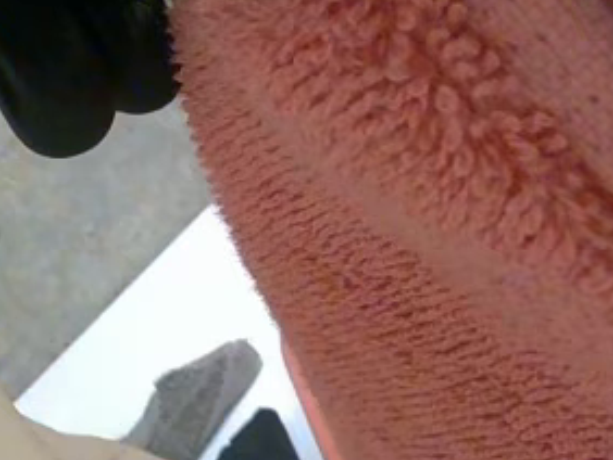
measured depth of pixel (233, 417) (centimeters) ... 40.3
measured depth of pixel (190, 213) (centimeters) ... 67.6
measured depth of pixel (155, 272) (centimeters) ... 64.5
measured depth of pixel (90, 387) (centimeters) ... 56.6
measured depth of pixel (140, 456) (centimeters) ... 35.7
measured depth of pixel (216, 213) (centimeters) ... 65.2
